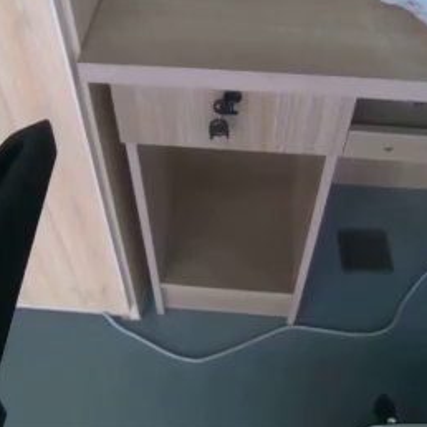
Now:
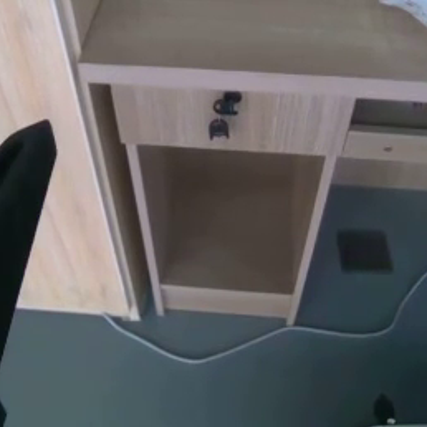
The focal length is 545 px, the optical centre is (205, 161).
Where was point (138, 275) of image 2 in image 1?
[138, 274]
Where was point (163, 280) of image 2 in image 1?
[163, 279]
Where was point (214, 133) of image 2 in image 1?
[214, 133]
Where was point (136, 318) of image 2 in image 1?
[136, 317]
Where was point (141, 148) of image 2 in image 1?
[141, 147]
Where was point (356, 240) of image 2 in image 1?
[357, 239]
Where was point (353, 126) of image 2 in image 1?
[353, 126]
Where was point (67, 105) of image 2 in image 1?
[66, 105]
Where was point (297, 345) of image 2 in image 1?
[297, 344]
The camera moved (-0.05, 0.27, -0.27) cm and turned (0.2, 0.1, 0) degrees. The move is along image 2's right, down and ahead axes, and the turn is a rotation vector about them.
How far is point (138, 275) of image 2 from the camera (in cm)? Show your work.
Match in image 1: (138, 274)
Lens distortion: small
Corrected for the turn = (138, 274) rotated by (-0.2, -0.1, 0) degrees = (137, 276)
Parallax in x = 137 − 138 = -1 px, too small to triangulate
Depth by eye ≈ 101.9 cm
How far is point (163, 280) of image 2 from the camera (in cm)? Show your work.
Match in image 1: (163, 279)
Lens distortion: small
Corrected for the turn = (163, 279) rotated by (-0.2, -0.1, 0) degrees = (162, 281)
Parallax in x = 162 − 163 = -1 px, too small to triangulate
Depth by eye ≈ 104.8 cm
